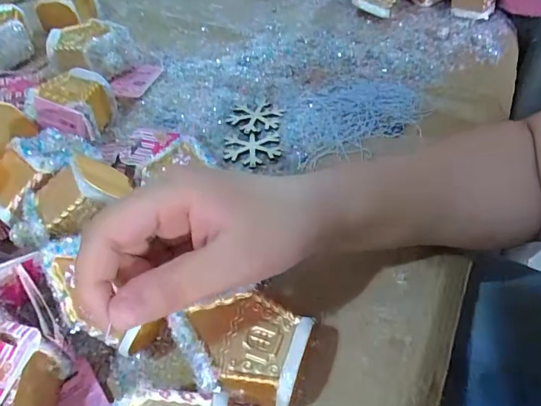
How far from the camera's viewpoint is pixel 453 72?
496mm

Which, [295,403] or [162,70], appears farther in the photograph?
[162,70]

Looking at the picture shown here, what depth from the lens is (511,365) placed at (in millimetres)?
402

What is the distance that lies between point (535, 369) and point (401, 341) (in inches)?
7.36

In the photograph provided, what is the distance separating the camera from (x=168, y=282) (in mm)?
196

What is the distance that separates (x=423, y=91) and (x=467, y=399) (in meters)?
0.307

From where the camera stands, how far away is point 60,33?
48.2 centimetres

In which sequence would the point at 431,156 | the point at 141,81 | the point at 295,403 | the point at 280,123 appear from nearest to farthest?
the point at 295,403 → the point at 431,156 → the point at 280,123 → the point at 141,81

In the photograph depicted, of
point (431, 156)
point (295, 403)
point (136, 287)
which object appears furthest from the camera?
point (431, 156)

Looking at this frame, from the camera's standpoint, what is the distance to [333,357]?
289 millimetres

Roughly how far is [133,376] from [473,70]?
463 mm

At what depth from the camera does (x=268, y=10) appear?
1.916 feet

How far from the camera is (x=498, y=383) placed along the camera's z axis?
405 mm

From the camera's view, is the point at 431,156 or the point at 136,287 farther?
the point at 431,156

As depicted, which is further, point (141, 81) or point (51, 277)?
point (141, 81)

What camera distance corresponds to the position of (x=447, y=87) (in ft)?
1.558

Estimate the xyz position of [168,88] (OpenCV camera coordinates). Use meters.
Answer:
(-0.112, -0.124, 0.485)

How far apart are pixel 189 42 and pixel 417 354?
0.435 m

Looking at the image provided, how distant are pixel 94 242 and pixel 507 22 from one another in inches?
22.20

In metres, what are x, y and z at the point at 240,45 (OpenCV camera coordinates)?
(-0.036, -0.190, 0.535)

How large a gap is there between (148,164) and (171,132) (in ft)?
0.352

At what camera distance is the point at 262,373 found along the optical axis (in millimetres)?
241

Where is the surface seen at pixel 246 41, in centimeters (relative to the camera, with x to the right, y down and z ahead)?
(-2.9, -19.7, 54.1)
